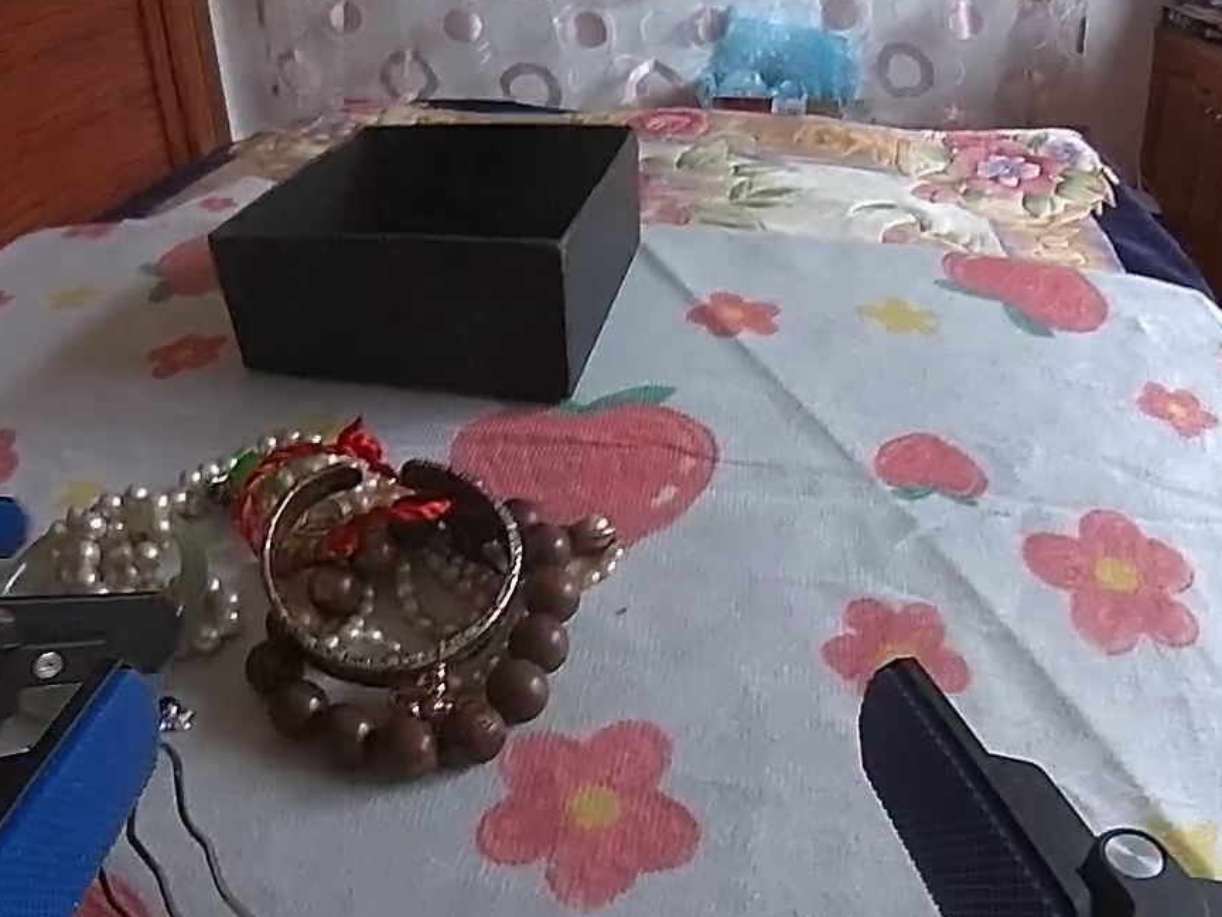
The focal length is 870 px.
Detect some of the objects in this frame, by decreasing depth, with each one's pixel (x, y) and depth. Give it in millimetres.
- blue plastic bag: [755, 57]; 1893 mm
- black open box: [490, 258]; 257 mm
- brown wooden bead bracelet: [501, 585]; 214 mm
- silver bangle bracelet: [490, 531]; 214 mm

